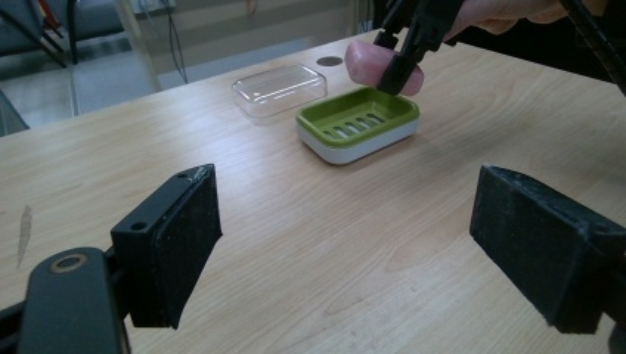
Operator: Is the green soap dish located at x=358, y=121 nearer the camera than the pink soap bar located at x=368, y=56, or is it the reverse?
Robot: The pink soap bar is nearer the lens.
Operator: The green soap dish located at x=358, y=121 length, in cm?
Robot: I'd say 13.4 centimetres.
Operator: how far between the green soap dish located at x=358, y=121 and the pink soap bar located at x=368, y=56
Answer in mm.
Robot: It's about 88 millimetres.
